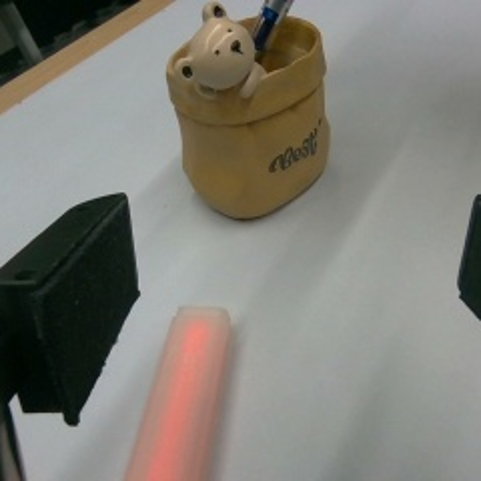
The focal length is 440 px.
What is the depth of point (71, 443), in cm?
17.4
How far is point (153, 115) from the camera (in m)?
0.333
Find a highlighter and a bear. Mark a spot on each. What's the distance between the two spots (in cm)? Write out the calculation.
Highlighter: at (185, 401), depth ~ 16.4 cm
Bear: at (217, 53), depth ~ 17.0 cm
Offset across the image ~ 13.5 cm
Depth offset = 17.0 - 16.4 = 0.6 cm
Distance = sqrt(offset across the image**2 + depth offset**2) = sqrt(13.5**2 + 0.6**2) = 13.5 cm
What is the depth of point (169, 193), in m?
0.269
